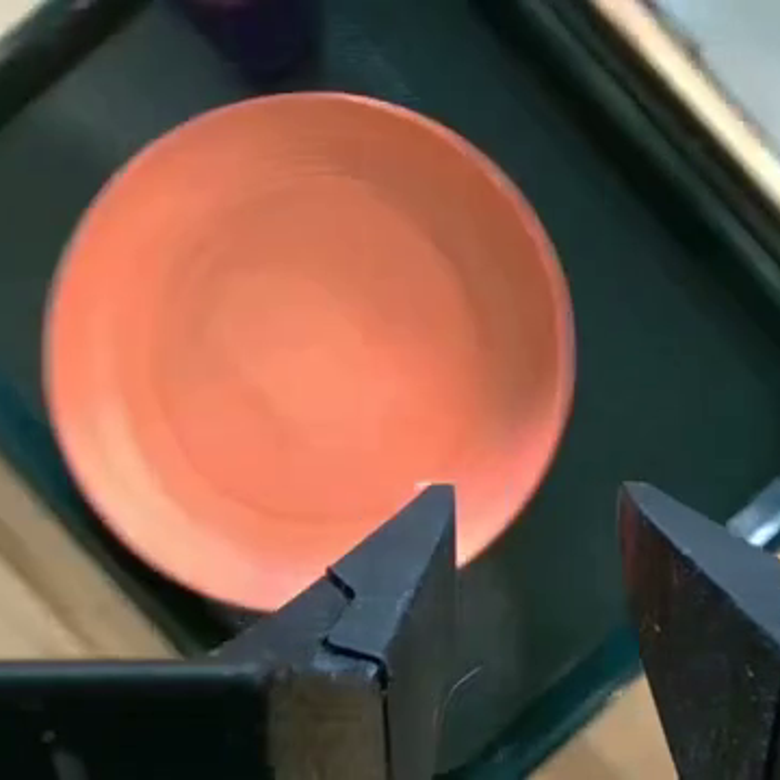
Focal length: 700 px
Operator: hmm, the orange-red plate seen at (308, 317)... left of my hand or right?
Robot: The answer is left.
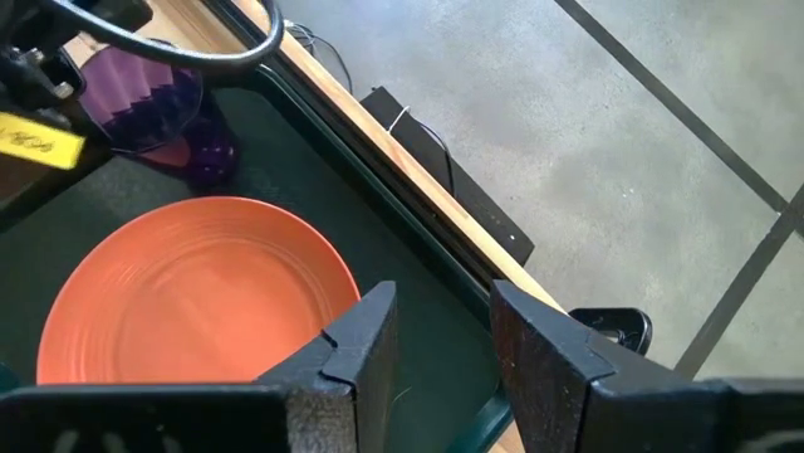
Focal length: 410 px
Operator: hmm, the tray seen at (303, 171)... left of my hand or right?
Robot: The answer is left.
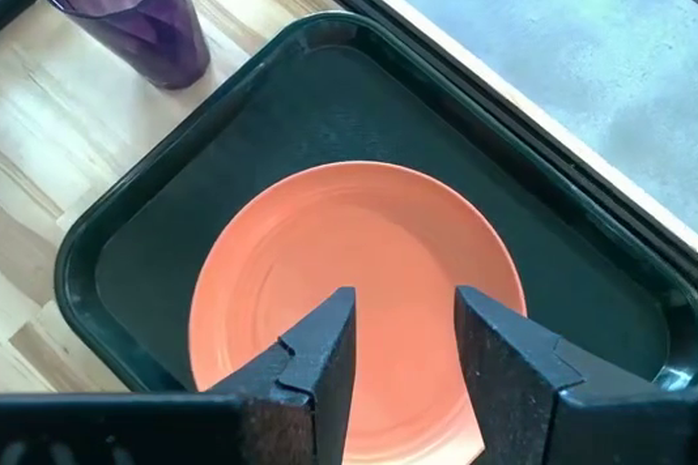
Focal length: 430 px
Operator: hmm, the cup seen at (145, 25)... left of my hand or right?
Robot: The answer is left.
